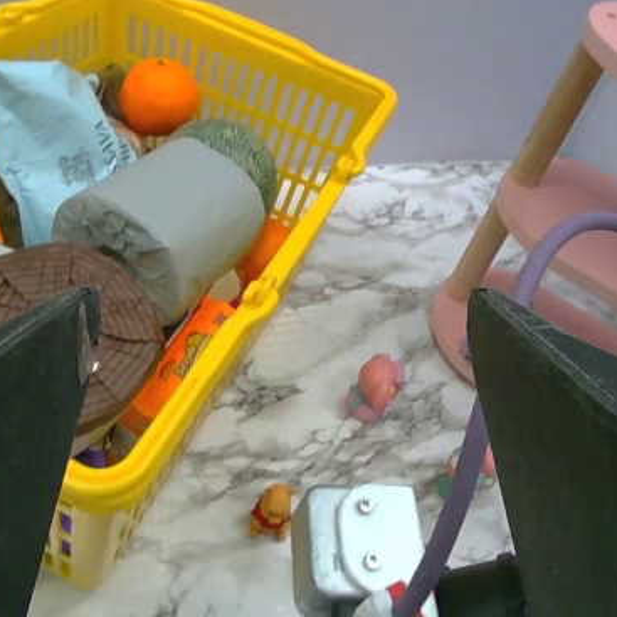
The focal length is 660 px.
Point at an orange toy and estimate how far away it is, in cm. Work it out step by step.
Location: (160, 91)
Opposite edges: (120, 96), (199, 96)
Apparent size = 199 - 120 = 79 px
Actual size ~ 7.4 cm
Depth = focal length * actual size / apparent size = 660 * 7.4 / 79 = 61.8 cm
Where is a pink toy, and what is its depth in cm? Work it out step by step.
Location: (380, 380)
Opposite edges: (356, 416), (393, 360)
Apparent size = sqrt((393 - 356)**2 + (416 - 360)**2) = 67 px
Actual size ~ 6.4 cm
Depth = focal length * actual size / apparent size = 660 * 6.4 / 67 = 63.0 cm
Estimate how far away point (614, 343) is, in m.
0.736
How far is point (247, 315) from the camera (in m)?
0.368
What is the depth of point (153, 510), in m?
0.513
